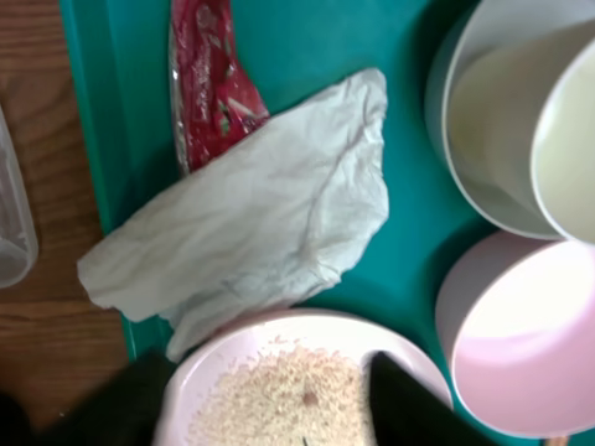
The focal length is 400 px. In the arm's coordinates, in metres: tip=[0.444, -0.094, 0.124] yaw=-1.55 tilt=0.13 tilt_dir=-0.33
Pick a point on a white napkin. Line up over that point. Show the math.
White napkin: pixel (247, 239)
Spot straight below the gripper: (257, 222)
Gap right in the image ≈ -0.005 m
Gap up in the image ≈ -0.009 m
Image right, in the arm's axes = (cos(yaw), sin(yaw)) = (cos(-1.55), sin(-1.55)) = (0.021, -1.000)
Image up, in the arm's axes = (-sin(yaw), cos(yaw)) = (1.000, 0.021)
Move = gap right × image right + gap up × image up = -0.005 × (0.021, -1.000) + (-0.009) × (1.000, 0.021) = (-0.009, 0.005) m
New position = tip + move = (0.444, -0.094) + (-0.009, 0.005) = (0.435, -0.089) m
Length of the move = √((-0.009)² + 0.005²) = 0.010 m
Lined up before the move (within 0.02 m)? 0.010 < 0.02, so yes
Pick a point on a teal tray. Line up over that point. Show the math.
Teal tray: pixel (310, 41)
Spot straight below the gripper: (257, 222)
Gap right in the image ≈ 0.025 m
Gap up in the image ≈ 0.083 m
Image right, in the arm's axes = (cos(yaw), sin(yaw)) = (cos(-1.55), sin(-1.55)) = (0.021, -1.000)
Image up, in the arm's axes = (-sin(yaw), cos(yaw)) = (1.000, 0.021)
Move = gap right × image right + gap up × image up = 0.025 × (0.021, -1.000) + 0.083 × (1.000, 0.021) = (0.084, -0.023) m
New position = tip + move = (0.444, -0.094) + (0.084, -0.023) = (0.528, -0.117) m
Length of the move = √(0.084² + (-0.023)²) = 0.087 m
Lined up before the move (within 0.02 m)? 0.087 ≥ 0.02, so no
